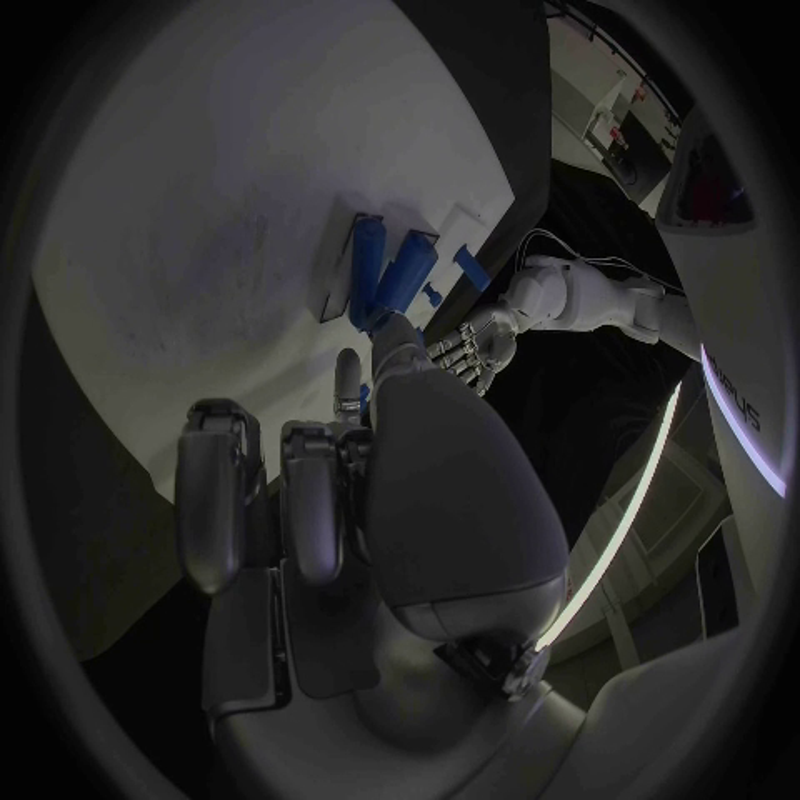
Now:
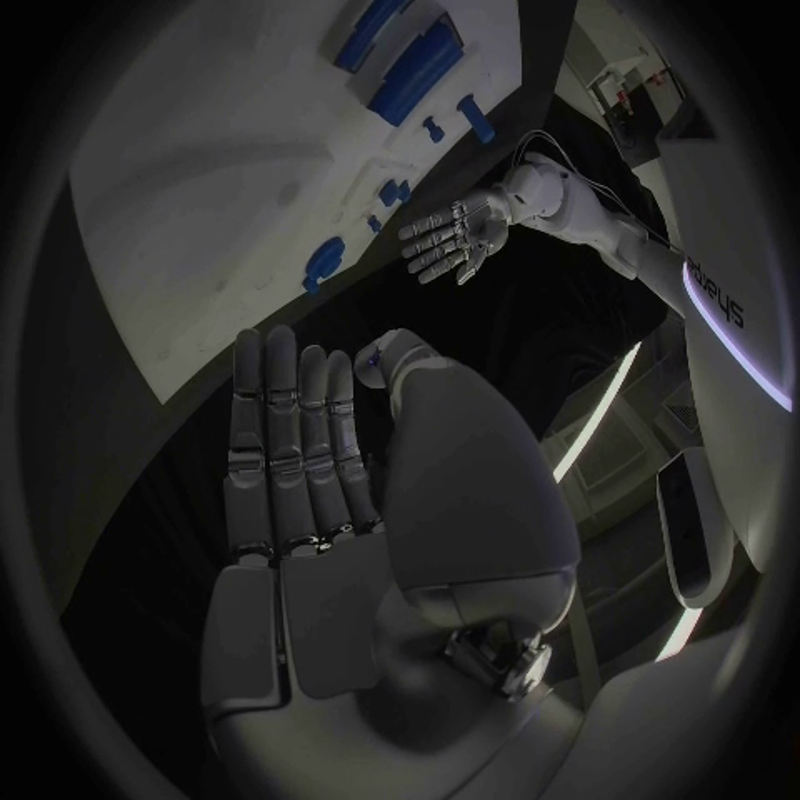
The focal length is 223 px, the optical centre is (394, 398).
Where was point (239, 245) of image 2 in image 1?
[273, 440]
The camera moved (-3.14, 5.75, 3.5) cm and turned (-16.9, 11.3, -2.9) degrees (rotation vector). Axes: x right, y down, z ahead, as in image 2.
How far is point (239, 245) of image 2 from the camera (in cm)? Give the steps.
Same point in image 1: (273, 440)
Lens distortion: too large to triangulate
Depth ≈ 11.7 cm
